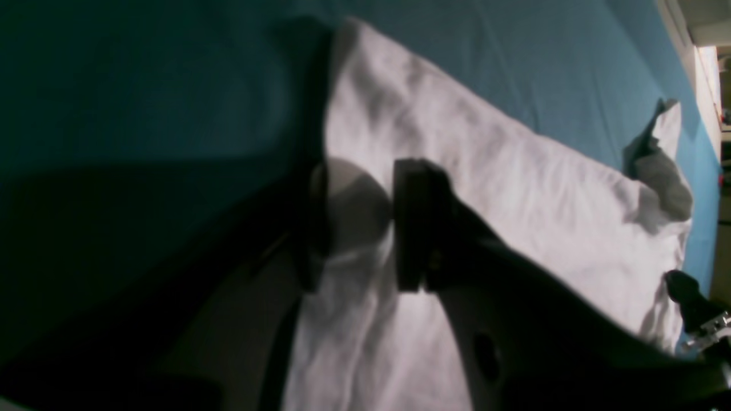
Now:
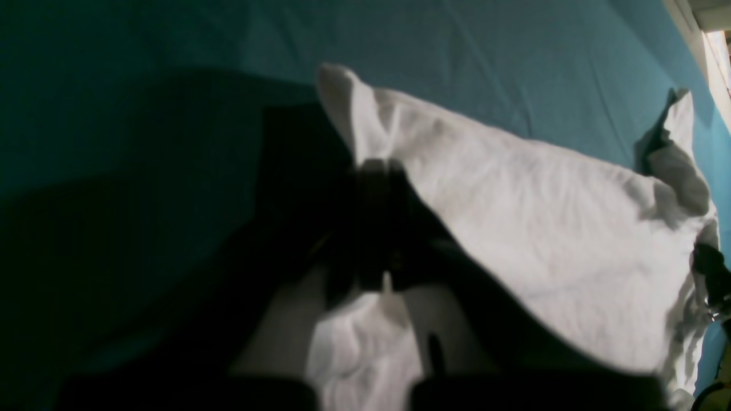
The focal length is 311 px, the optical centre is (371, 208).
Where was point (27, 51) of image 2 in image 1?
out of view
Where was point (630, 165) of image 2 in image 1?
[620, 169]
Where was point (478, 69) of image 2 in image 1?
[495, 63]
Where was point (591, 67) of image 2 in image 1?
[593, 71]
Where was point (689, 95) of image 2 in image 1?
[677, 106]
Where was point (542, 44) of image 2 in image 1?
[552, 45]
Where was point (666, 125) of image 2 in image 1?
[654, 134]
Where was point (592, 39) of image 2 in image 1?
[596, 44]
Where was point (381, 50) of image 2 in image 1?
[412, 36]
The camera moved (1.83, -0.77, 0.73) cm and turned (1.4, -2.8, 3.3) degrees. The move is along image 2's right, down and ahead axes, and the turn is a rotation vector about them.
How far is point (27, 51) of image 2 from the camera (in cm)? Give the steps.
Same point in image 1: out of view, so can't triangulate
Depth by eye ≈ 8.5 cm
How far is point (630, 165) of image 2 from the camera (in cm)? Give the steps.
Same point in image 1: (620, 169)
Lens distortion: small
Without the rotation = (620, 169) rotated by (-1.4, 2.8, -3.3) degrees = (642, 160)
Shift in x = 642 - 630 = 12 px
Pixels from centre = 642 - 371 = 271 px
Depth = (focal length * move right - pixels from centre * move ahead) / shift = (311 * 1.83 - 271 * 0.73) / 12 = (569.13 - 197.83) / 12 = 371.3 / 12 = 30.9 cm
